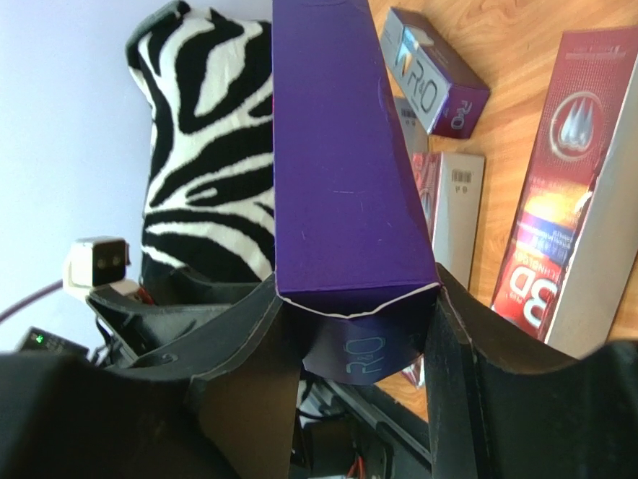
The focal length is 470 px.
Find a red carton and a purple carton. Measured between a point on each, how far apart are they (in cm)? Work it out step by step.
Red carton: at (628, 68), depth ≈ 21.0 cm
Purple carton: at (356, 274), depth ≈ 11.0 cm
Difference across the image ≈ 14.7 cm
Depth difference = 21.0 − 11.0 = 10.0 cm
Total distance = √(difference across the image² + depth difference²) = √(14.7² + 10.0²) = 17.8 cm
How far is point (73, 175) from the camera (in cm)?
75.8
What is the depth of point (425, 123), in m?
0.402
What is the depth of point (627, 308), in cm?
24.7
